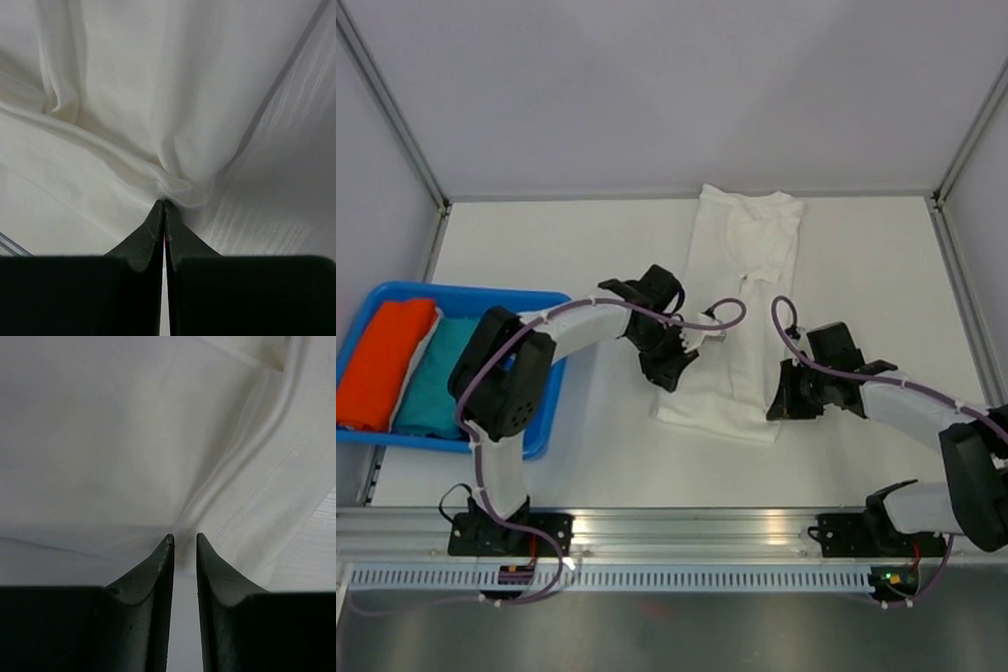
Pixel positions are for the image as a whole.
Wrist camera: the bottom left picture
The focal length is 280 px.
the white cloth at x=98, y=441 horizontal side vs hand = left
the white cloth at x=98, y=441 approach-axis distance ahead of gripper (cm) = 2.6
